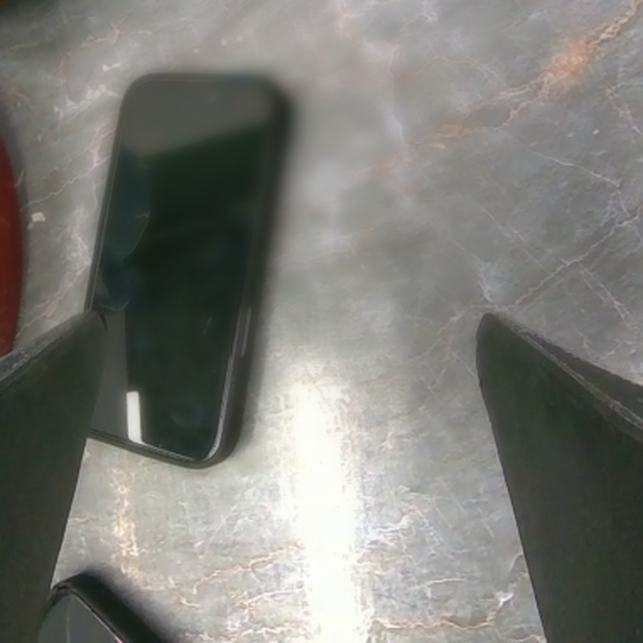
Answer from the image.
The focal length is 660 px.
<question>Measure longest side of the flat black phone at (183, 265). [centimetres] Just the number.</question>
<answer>15.0</answer>
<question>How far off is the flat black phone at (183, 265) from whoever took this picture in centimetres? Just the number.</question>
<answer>25.7</answer>
